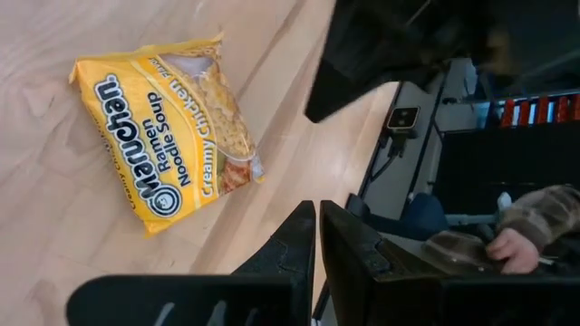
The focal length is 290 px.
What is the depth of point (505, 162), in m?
2.351
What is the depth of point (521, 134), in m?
2.445
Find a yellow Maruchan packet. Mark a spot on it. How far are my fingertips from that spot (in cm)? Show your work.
Where the fingertips would meet: at (319, 217), depth ≈ 11.0 cm
Yellow Maruchan packet: at (159, 100), depth ≈ 20.0 cm
Ahead = object depth - fingertip depth = 20.0 - 11.0 = 9.0 cm
Right of the fingertips ≈ -10.1 cm
Down from the fingertips ≈ -6.4 cm
Straight-line distance = √(ahead² + right² + down²) = √(9.0² + (-10.1)² + (-6.4)²) = 15.0 cm
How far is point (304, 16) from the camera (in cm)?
34.5
